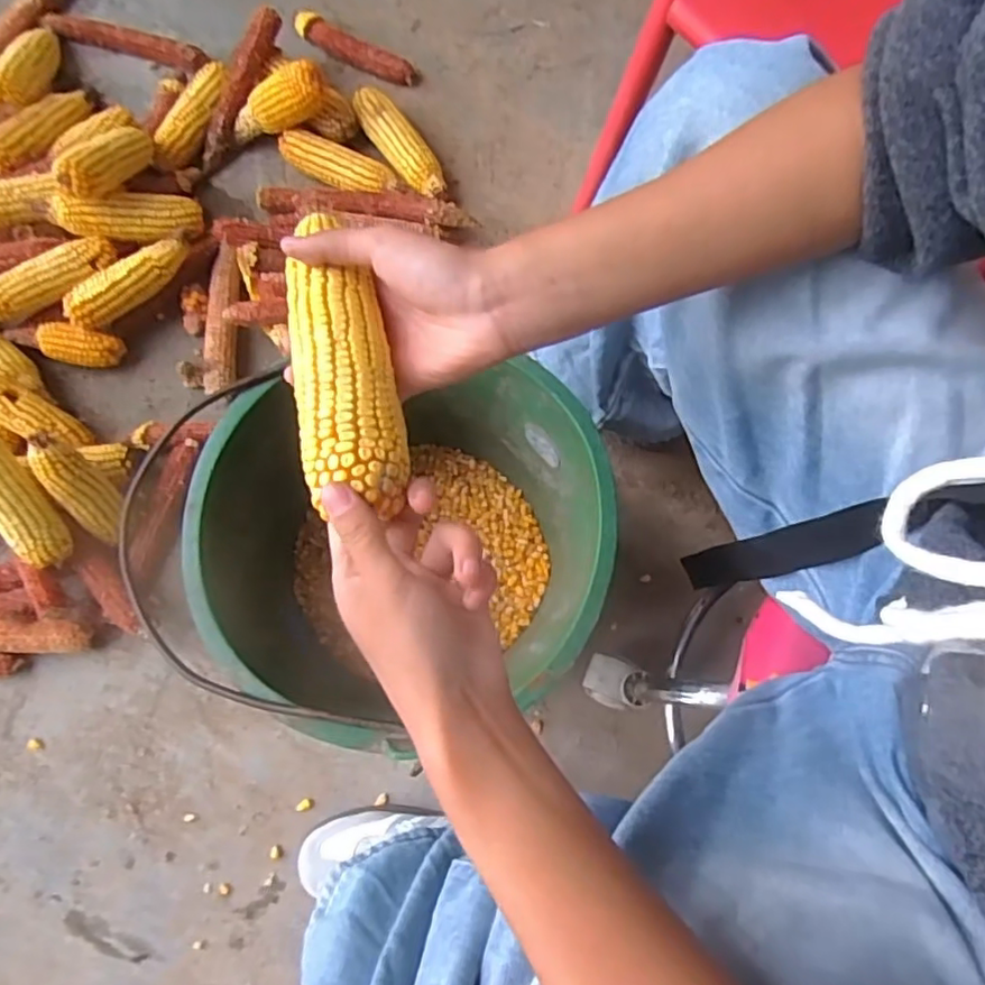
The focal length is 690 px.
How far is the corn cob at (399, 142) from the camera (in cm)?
83.0
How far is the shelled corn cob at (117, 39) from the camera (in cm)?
87.3
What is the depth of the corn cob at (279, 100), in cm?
80.8
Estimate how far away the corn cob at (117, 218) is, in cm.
75.7
